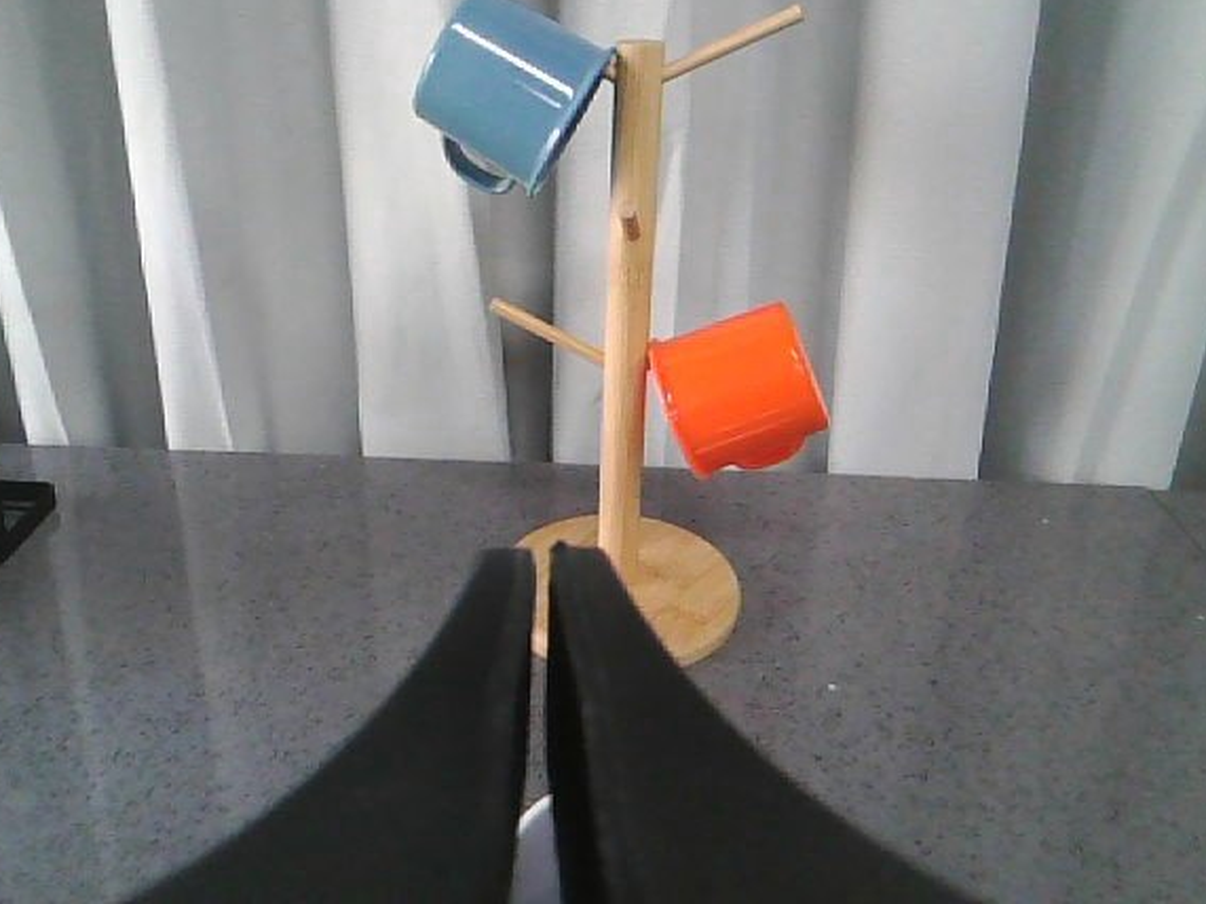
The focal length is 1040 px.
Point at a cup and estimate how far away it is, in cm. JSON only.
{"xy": [507, 85], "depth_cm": 44.2}
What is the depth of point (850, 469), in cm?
68.6
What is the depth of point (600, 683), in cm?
8.6
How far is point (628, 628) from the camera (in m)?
0.096
